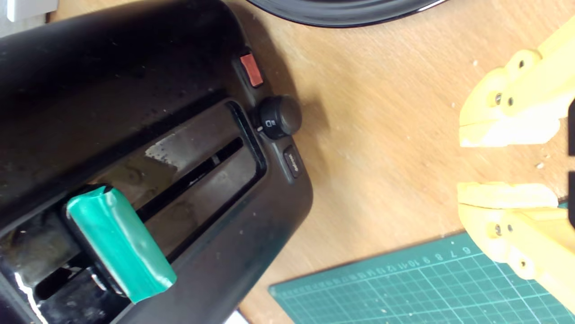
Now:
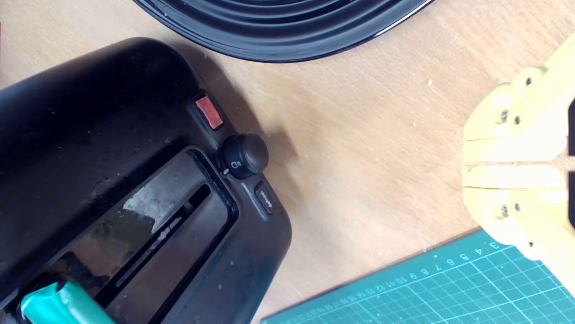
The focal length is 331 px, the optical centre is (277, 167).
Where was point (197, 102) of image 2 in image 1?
[242, 58]
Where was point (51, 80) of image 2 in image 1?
[114, 14]
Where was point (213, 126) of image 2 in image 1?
[253, 83]
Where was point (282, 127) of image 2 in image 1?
[318, 96]
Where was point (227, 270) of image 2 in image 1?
[250, 219]
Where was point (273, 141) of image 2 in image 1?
[307, 110]
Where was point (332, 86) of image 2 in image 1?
[375, 58]
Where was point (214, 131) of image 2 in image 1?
[254, 89]
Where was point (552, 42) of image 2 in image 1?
out of view
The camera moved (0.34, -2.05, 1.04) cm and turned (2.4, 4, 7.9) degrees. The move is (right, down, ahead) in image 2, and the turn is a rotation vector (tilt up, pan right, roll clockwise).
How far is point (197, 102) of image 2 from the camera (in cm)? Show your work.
Same point in image 1: (242, 58)
Lens distortion: small
Without the rotation = (242, 58) rotated by (-2.4, -4, -7.9) degrees = (205, 79)
Disparity in y = 79 - 102 = -23 px
Pixels from centre = 79 - 167 = -88 px
Depth = (focal length * move down - pixels from centre * move ahead) / disparity = (331 * (-2.05) - (-88) * 1.04) / (-23) = (-678.55 - (-91.52)) / (-23) = -587.03 / (-23) = 25.5 cm
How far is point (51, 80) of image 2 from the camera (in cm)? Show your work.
Same point in image 1: (114, 14)
Lens distortion: small
Without the rotation = (114, 14) rotated by (-2.4, -4, -7.9) degrees = (68, 51)
Disparity in y = 51 - 80 = -29 px
Pixels from centre = 51 - 167 = -116 px
Depth = (focal length * move down - pixels from centre * move ahead) / disparity = (331 * (-2.05) - (-116) * 1.04) / (-29) = (-678.55 - (-120.64)) / (-29) = -557.91 / (-29) = 19.2 cm
